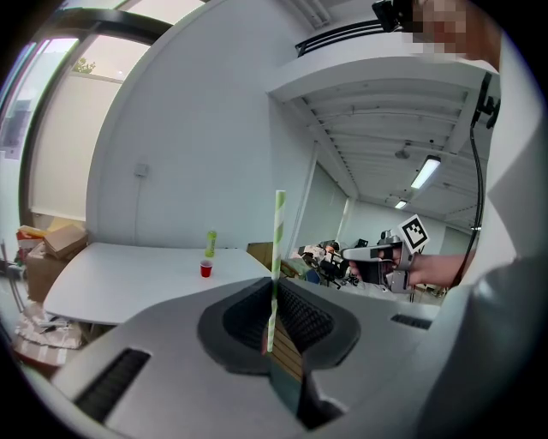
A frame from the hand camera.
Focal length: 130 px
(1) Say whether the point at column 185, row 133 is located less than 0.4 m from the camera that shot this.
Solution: No.
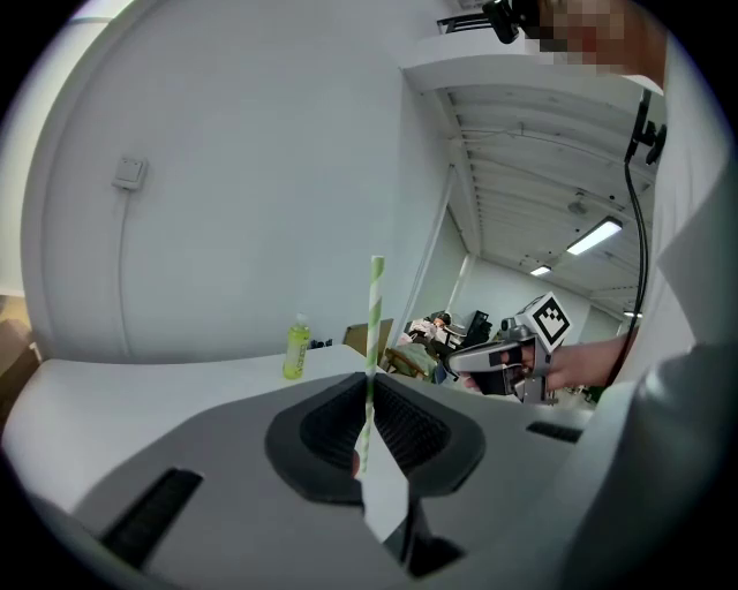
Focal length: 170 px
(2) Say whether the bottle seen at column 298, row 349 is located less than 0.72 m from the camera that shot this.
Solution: Yes.
